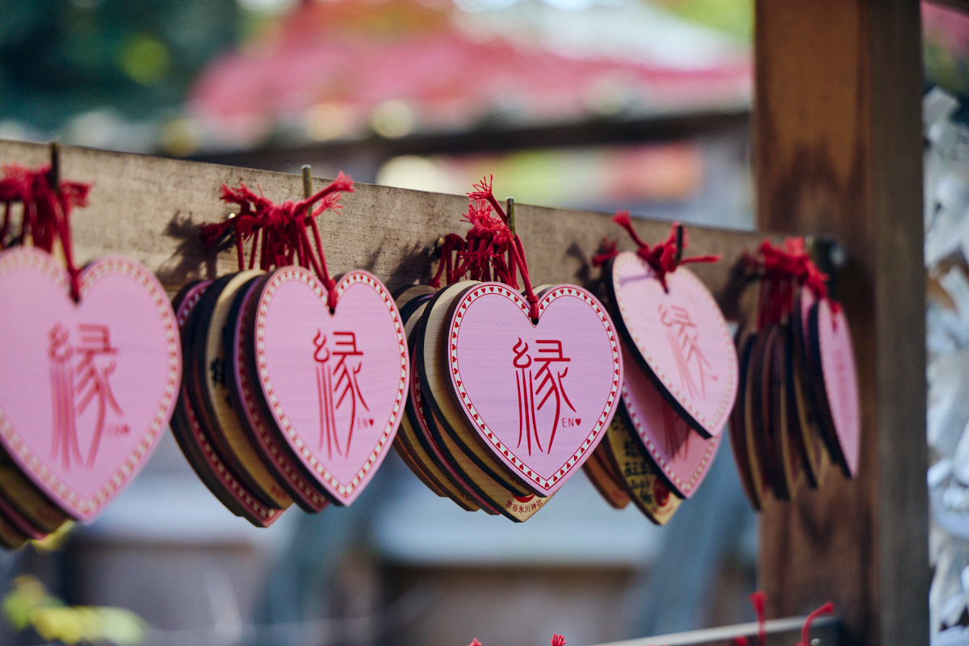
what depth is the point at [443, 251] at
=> about 22.5 in
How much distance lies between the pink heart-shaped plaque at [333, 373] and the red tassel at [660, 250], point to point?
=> about 7.0 in
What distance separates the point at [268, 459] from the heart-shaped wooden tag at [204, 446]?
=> about 1.0 in
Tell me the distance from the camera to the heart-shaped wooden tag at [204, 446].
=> about 19.2 in
